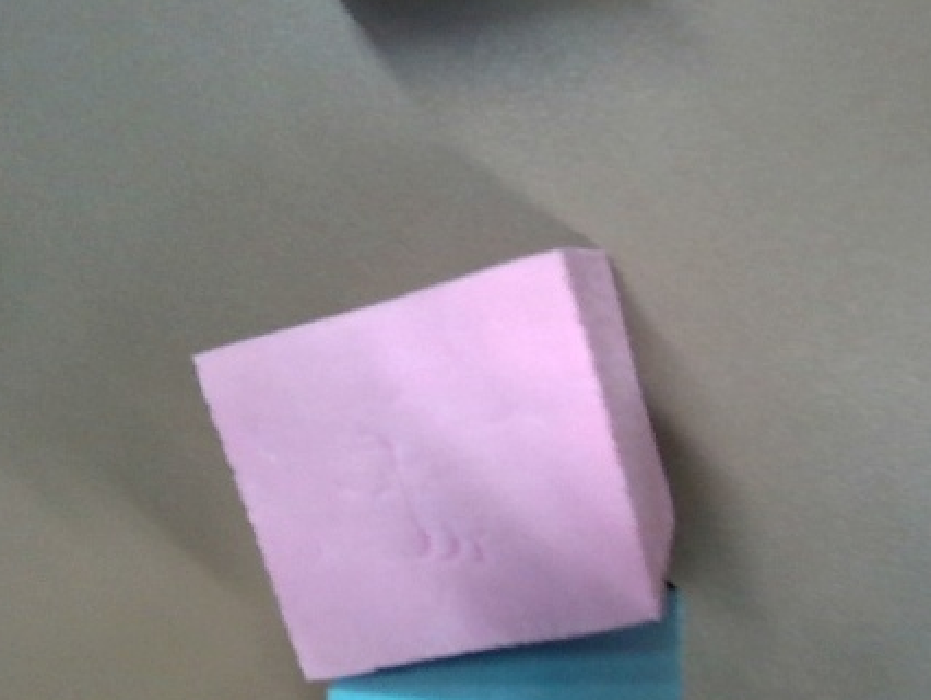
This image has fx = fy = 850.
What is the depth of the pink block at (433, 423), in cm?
13.6
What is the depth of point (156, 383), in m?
0.20
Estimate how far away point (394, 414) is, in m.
0.13
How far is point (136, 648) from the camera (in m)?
0.22
